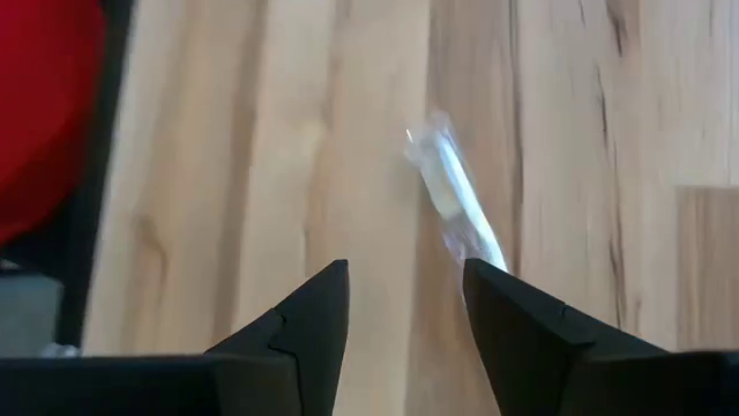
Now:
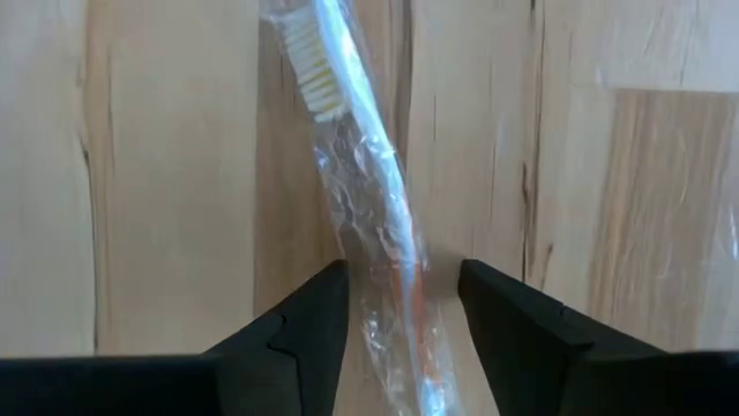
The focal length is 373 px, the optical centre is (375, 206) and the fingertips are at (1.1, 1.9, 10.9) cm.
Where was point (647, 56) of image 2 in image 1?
[698, 160]
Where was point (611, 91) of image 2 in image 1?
[672, 187]
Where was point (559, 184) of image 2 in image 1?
[641, 256]
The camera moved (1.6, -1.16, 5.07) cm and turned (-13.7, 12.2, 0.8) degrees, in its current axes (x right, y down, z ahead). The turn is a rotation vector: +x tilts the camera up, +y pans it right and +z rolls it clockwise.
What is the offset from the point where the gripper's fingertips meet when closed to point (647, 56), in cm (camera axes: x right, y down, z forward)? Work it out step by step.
In image 1: (698, 160)
Lens distortion: small
With the camera's turn undone = (698, 160) rotated by (13.7, -12.2, -0.8) degrees = (591, 75)
Parallax in x = 591 - 647 = -56 px
Pixels from centre = 591 - 375 = 216 px
Depth = (focal length * move right - pixels from centre * move ahead) / parallax = (373 * 1.6 - 216 * 5.07) / (-56) = (596.8 - 1095.12) / (-56) = -498.32 / (-56) = 8.9 cm
Right of the camera = (x - centre x) * depth / focal length = (647 - 375) * 8.9 / 373 = 6.5 cm
Down from the camera = (y - centre y) * depth / focal length = (56 - 206) * 8.9 / 373 = -3.6 cm
Offset = (right, down, depth) - fingertips = (6.5, -3.6, 8.9) - (1.1, 1.9, 10.9) = (5.4, -5.5, -2.0) cm
Would the fingertips close on that exact spot? no
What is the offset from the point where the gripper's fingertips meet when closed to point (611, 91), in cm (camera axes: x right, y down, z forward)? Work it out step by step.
In image 1: (672, 187)
Lens distortion: small
With the camera's turn undone = (672, 187) rotated by (13.7, -12.2, -0.8) degrees = (567, 100)
Parallax in x = 567 - 611 = -44 px
Pixels from centre = 567 - 375 = 192 px
Depth = (focal length * move right - pixels from centre * move ahead) / parallax = (373 * 1.6 - 192 * 5.07) / (-44) = (596.8 - 973.44) / (-44) = -376.64 / (-44) = 8.6 cm
Right of the camera = (x - centre x) * depth / focal length = (611 - 375) * 8.6 / 373 = 5.4 cm
Down from the camera = (y - centre y) * depth / focal length = (91 - 206) * 8.6 / 373 = -2.7 cm
Offset = (right, down, depth) - fingertips = (5.4, -2.7, 8.6) - (1.1, 1.9, 10.9) = (4.3, -4.6, -2.3) cm
Would the fingertips close on that exact spot? no
